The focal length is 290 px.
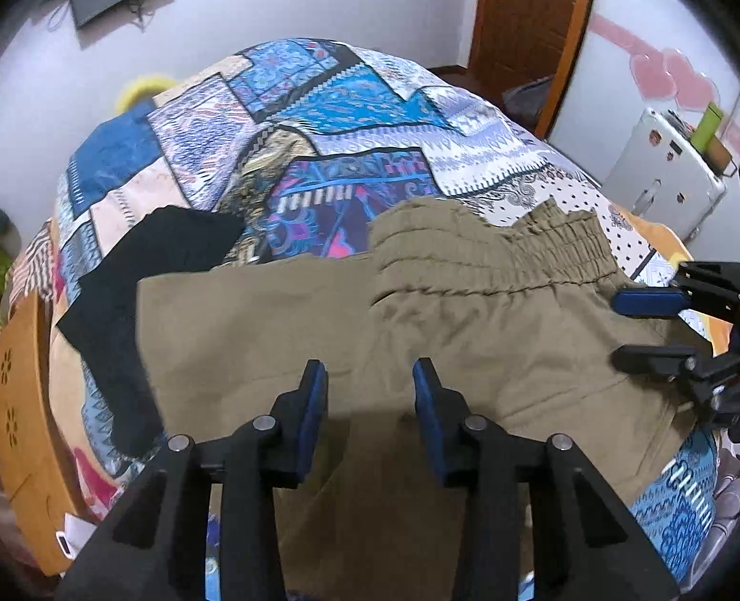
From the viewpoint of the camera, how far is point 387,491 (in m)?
0.097

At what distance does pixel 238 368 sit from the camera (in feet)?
0.402

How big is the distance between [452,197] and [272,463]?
303 millimetres

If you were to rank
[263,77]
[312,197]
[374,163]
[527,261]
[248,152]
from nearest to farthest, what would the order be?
[527,261], [312,197], [374,163], [248,152], [263,77]

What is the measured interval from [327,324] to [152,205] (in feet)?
1.357

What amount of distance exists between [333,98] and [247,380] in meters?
0.479

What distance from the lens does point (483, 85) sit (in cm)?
162.2

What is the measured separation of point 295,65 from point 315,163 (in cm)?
37.7

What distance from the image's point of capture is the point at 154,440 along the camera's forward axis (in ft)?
0.637

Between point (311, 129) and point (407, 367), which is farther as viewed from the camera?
point (311, 129)

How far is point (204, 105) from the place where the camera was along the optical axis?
0.390 m

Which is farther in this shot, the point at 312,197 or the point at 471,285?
the point at 312,197

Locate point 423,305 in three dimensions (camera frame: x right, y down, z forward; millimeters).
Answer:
(24, 2, 131)

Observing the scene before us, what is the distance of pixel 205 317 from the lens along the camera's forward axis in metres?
0.130

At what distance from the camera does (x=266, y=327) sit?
0.133 meters

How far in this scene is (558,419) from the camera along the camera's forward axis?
0.108 m

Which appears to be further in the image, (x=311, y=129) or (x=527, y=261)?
(x=311, y=129)

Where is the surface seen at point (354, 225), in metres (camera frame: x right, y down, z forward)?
(-0.013, -0.060, 0.229)

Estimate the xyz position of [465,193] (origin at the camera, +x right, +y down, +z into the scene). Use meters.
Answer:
(0.111, -0.123, 0.310)

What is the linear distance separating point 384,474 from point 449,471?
0.046 m

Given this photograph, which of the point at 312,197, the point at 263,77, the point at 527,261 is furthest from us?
the point at 263,77

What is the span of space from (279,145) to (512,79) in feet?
6.953

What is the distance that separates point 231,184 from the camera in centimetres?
32.0
